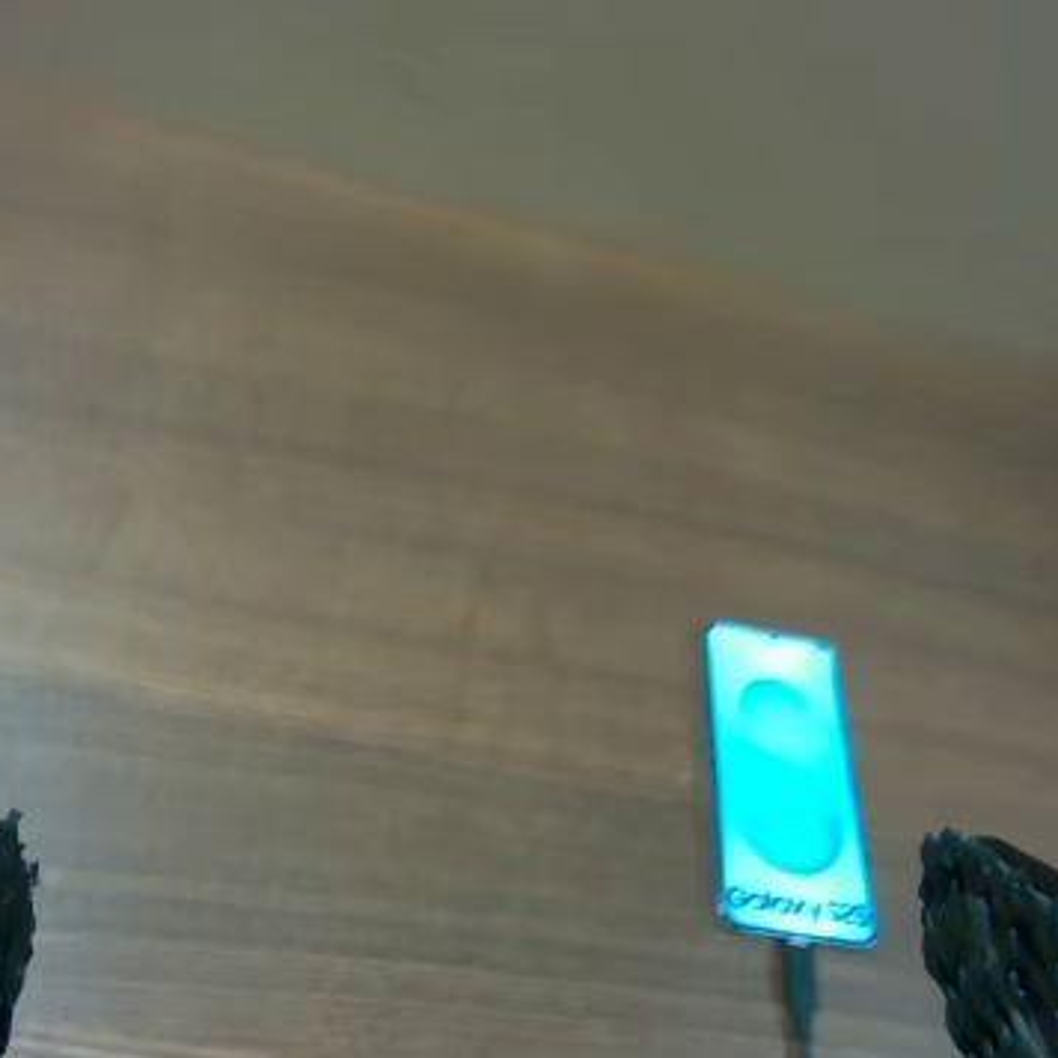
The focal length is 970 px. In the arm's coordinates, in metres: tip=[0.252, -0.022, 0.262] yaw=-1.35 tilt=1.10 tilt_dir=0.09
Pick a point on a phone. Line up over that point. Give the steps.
Phone: pixel (789, 818)
Going straight down, the gripper lands: below the picture
Error right in the picture ~ 0.205 m
Error up in the picture ~ 0.123 m
Picture right, in the arm's axes = (cos(yaw), sin(yaw)) = (cos(-1.35), sin(-1.35)) = (0.219, -0.976)
Picture up, in the arm's axes = (-sin(yaw), cos(yaw)) = (0.976, 0.219)
Move = error right * picture right + error up * picture up = 0.205 * (0.219, -0.976) + 0.123 * (0.976, 0.219) = (0.165, -0.173) m
Goal = tip + move = (0.252, -0.022) + (0.165, -0.173) = (0.417, -0.195) m
Distance to move = sqrt(0.165**2 + (-0.173)**2) = 0.239 m
Lined up already (within 0.02 m)? 0.239 >= 0.02, so no
